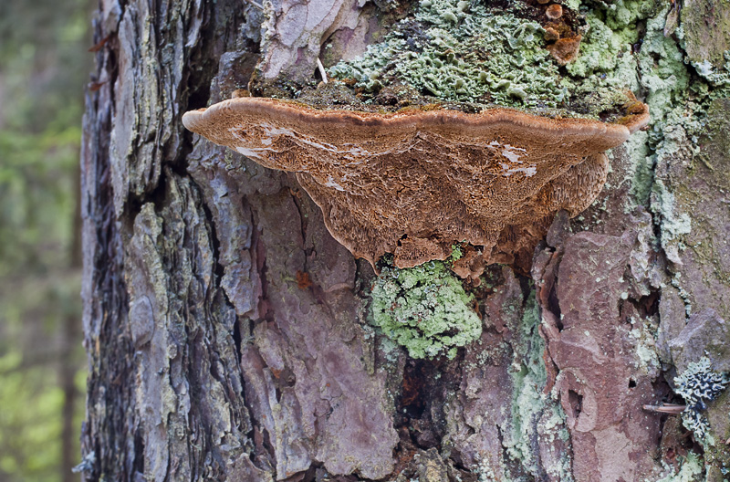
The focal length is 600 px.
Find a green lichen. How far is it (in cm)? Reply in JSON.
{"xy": [424, 309], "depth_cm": 19.5}
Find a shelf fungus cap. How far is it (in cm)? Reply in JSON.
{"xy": [427, 171], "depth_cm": 16.4}
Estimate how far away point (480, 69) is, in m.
0.17
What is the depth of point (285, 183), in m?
0.21
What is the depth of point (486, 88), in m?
0.16
